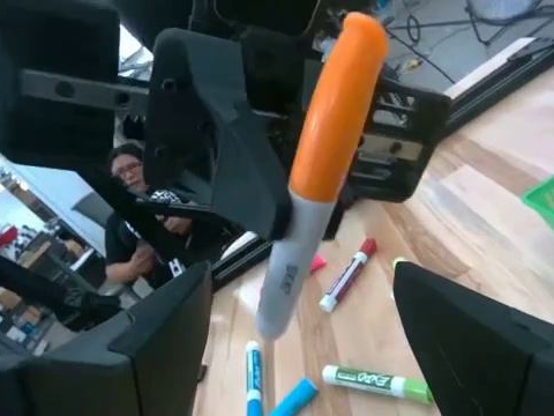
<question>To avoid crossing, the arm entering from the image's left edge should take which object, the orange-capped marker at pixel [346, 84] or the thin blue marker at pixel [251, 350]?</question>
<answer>The thin blue marker.</answer>
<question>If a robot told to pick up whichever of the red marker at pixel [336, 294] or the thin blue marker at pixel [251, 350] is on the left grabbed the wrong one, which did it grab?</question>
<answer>The red marker.</answer>
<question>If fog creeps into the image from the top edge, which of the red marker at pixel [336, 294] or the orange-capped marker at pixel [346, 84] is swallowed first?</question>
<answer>The orange-capped marker.</answer>
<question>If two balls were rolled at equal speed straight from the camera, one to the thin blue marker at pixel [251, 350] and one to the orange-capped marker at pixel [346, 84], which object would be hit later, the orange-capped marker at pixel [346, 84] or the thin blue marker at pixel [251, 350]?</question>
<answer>The thin blue marker.</answer>
